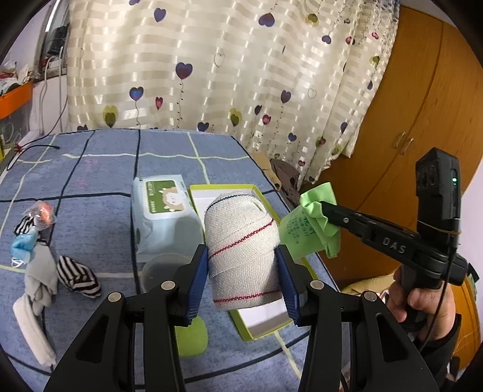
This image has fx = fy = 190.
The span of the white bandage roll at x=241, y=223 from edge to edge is 4.1 centimeters.
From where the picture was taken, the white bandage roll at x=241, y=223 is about 10.8 centimeters away.
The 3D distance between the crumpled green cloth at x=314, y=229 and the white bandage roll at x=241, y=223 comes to 12.0 centimeters.
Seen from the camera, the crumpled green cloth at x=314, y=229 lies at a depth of 19.4 centimeters.
